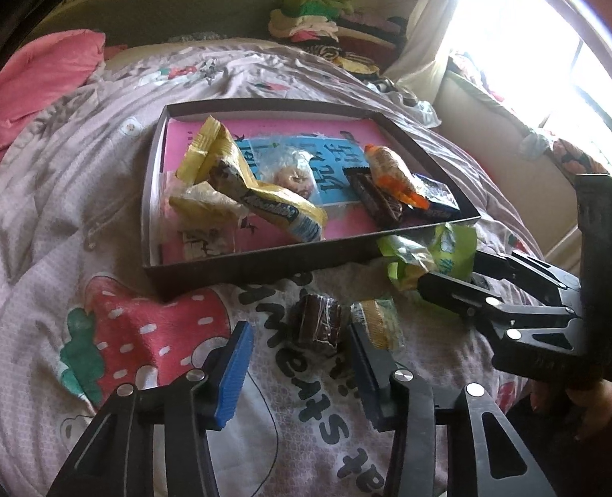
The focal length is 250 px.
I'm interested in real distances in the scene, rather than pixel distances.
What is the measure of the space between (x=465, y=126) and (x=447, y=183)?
1.574m

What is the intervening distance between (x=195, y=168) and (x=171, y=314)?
7.3 centimetres

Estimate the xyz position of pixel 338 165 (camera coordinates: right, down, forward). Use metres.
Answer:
(0.034, -0.088, 0.249)

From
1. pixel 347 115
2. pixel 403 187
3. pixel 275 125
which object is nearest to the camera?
pixel 403 187

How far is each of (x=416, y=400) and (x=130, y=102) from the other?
0.450m

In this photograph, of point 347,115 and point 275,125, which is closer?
point 275,125

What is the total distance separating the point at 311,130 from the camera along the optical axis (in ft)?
0.945

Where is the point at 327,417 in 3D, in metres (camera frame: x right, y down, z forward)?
(0.012, 0.091, 0.112)

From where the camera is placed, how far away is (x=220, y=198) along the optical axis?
0.461 feet

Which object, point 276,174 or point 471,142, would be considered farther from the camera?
point 471,142

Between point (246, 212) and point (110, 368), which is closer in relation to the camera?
point (110, 368)

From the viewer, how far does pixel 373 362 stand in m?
0.082

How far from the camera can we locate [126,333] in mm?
91

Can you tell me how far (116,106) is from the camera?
0.236m

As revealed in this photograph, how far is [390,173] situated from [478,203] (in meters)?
0.239

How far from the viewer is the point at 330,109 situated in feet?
1.009

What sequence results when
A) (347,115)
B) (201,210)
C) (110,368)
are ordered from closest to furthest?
(110,368), (201,210), (347,115)

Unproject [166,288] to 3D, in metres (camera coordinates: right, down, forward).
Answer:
(-0.076, 0.021, 0.118)

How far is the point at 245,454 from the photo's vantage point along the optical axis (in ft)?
0.284

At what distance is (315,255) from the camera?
148mm

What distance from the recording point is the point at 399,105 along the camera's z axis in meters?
1.138

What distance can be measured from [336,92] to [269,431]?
1.876ft

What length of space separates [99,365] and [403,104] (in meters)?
1.514
